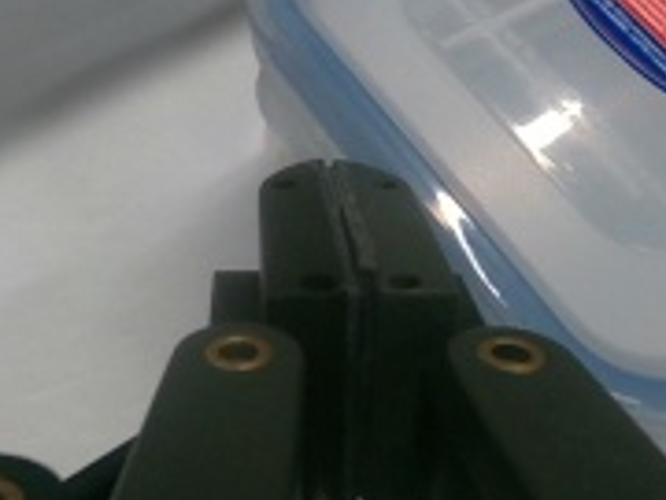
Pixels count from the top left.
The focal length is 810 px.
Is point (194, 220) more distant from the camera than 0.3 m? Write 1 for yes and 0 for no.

0

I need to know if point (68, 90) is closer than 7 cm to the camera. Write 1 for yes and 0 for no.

0

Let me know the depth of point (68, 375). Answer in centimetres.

13.4 cm

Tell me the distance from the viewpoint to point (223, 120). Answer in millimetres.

164 mm

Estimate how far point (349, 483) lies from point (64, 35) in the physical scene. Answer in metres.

0.124 m

